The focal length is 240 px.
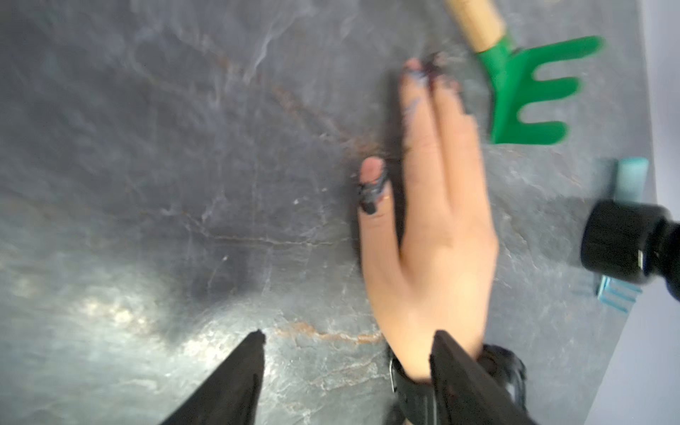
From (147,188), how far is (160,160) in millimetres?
11

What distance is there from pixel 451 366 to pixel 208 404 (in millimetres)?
74

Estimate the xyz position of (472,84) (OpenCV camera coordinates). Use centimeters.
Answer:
(9.0, -8.1, 16.6)

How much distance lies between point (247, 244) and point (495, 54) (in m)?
0.18

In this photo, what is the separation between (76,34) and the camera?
76mm

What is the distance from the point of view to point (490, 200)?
0.648 ft

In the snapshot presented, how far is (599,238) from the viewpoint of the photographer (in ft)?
0.94

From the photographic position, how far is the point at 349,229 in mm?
136

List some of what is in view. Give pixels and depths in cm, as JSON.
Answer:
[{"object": "green rake", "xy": [530, 92], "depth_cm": 16.9}]

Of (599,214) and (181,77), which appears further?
(599,214)

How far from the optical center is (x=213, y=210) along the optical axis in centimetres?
10.2

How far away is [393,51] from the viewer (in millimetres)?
132

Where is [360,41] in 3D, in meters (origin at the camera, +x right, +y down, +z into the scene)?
(0.009, -0.080, 0.122)

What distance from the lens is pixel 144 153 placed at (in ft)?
0.29

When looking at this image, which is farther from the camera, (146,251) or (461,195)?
(461,195)

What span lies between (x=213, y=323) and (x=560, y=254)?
0.36 metres

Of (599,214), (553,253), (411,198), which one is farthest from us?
(599,214)

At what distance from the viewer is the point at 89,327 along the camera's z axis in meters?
0.09
